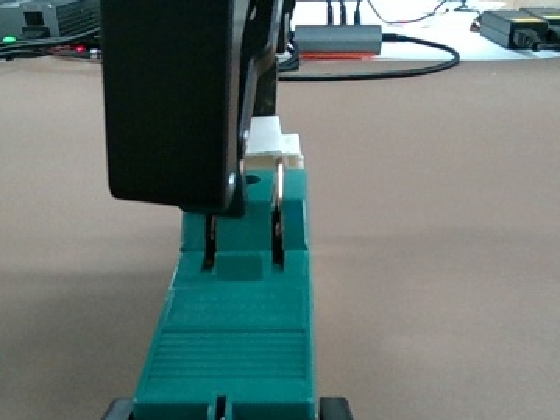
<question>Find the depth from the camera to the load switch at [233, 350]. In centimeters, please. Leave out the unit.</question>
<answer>15.3</answer>
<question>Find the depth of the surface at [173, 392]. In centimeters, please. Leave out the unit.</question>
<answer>14.0</answer>
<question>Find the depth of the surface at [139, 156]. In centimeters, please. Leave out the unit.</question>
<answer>14.2</answer>
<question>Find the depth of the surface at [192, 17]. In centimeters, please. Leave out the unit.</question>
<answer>12.9</answer>
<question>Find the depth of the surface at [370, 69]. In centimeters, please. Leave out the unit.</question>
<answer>58.0</answer>
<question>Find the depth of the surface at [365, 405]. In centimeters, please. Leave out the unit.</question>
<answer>17.6</answer>
